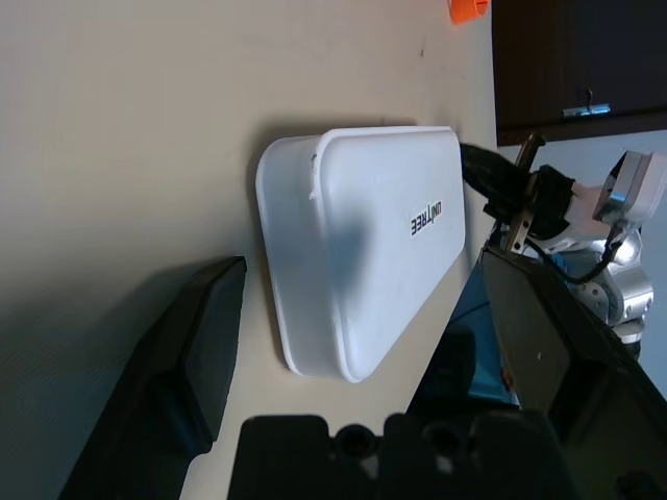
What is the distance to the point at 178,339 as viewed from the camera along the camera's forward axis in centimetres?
8.1

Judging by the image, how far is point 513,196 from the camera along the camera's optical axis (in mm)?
412

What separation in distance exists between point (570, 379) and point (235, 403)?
0.304 ft

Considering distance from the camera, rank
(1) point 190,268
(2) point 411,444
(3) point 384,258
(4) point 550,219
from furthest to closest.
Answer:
1. (4) point 550,219
2. (3) point 384,258
3. (1) point 190,268
4. (2) point 411,444

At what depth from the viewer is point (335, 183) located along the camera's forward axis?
0.412 feet

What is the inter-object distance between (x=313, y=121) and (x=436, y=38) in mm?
238

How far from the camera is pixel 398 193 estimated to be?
171 millimetres

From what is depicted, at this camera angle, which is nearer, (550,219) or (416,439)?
(416,439)

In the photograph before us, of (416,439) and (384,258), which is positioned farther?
(384,258)

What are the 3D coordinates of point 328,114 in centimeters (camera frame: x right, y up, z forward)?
(-0.2, 5.9, 17.4)

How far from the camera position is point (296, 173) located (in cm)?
12.3

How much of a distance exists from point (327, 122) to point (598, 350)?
0.13m

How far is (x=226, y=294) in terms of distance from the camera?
105mm

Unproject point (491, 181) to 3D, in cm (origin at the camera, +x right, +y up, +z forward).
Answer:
(15.5, 7.1, 40.7)

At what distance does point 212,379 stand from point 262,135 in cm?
7.8

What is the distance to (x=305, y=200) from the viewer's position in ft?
0.40

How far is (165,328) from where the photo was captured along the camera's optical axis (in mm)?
84

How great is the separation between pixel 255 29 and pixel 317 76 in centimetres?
4.1

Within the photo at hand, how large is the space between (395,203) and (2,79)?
128 mm

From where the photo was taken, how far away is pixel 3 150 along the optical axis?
0.225 feet

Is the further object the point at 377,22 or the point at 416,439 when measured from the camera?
the point at 377,22

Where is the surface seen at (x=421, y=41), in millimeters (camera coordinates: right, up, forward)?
(64, 157, 302)

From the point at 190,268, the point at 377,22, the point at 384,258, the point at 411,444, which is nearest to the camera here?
the point at 411,444
